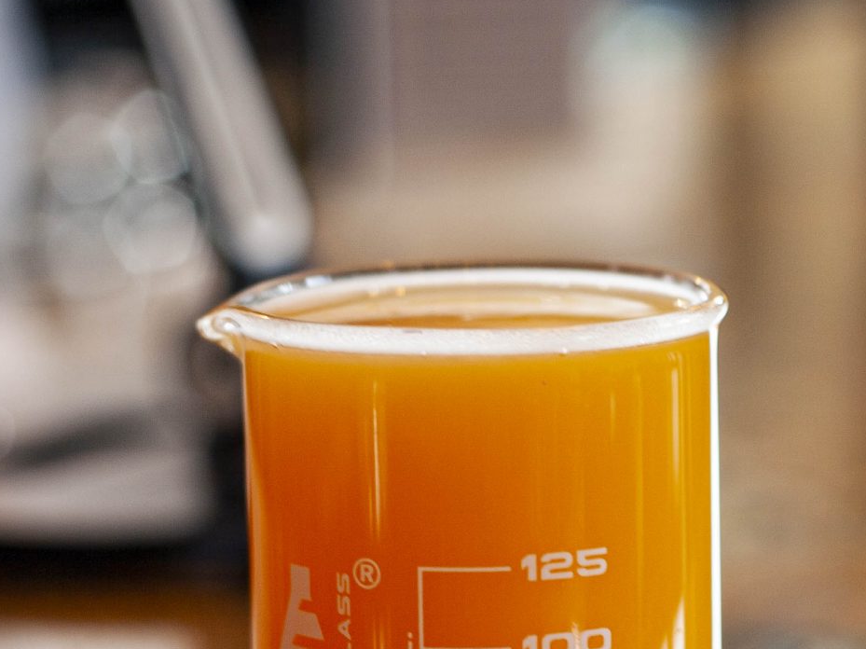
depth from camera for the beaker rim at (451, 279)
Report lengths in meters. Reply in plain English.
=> Its depth is about 0.410 m.
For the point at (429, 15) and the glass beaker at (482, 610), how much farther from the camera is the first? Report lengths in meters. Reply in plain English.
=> Depth difference is 0.744 m.
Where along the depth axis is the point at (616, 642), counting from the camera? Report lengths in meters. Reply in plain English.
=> It's roughly 0.382 m from the lens.
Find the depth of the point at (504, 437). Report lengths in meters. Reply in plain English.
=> Estimated at 0.371 m.
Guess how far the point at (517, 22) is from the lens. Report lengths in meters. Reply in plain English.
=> 1.143 m from the camera.
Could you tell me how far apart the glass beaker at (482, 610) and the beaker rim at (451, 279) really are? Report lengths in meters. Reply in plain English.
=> 0.055 m or so.
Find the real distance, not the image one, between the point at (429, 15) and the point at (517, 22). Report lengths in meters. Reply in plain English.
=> roughly 0.038 m
